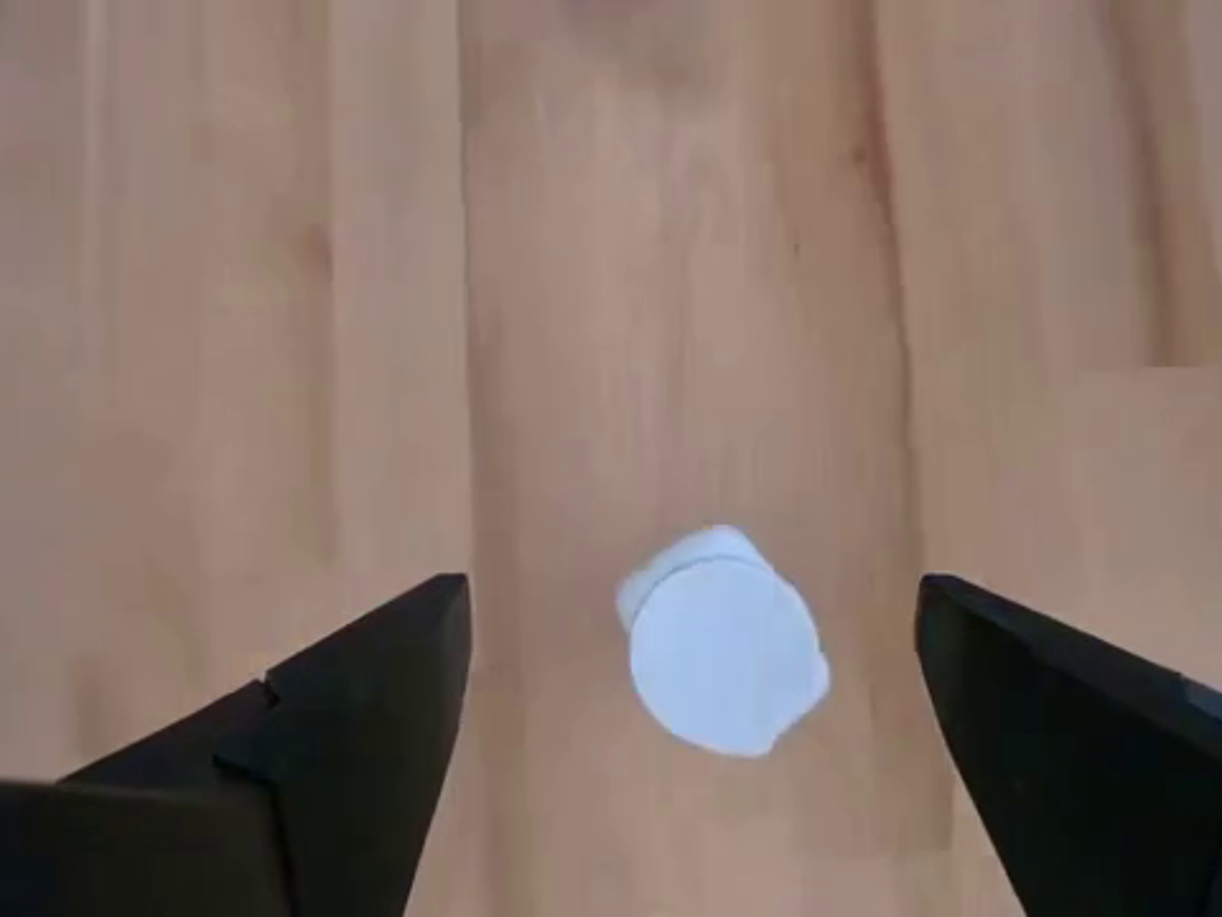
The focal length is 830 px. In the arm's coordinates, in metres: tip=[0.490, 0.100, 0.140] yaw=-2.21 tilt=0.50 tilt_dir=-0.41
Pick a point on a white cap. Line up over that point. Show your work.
White cap: at (729, 666)
Going straight down, the gripper lands at: (714, 592)
Offset right in the image ≈ 0.004 m
Offset up in the image ≈ -0.015 m
Image right, in the arm's axes = (cos(yaw), sin(yaw)) = (cos(-2.21), sin(-2.21)) = (-0.597, -0.803)
Image up, in the arm's axes = (-sin(yaw), cos(yaw)) = (0.803, -0.597)
Move = offset right × image right + offset up × image up = 0.004 × (-0.597, -0.803) + (-0.015) × (0.803, -0.597) = (-0.014, 0.006) m
Goal = tip + move = (0.490, 0.100) + (-0.014, 0.006) = (0.476, 0.106) m
Length of the move = √((-0.014)² + 0.006²) = 0.015 m
Lined up before the move (within 0.02 m)? 0.015 < 0.02, so yes
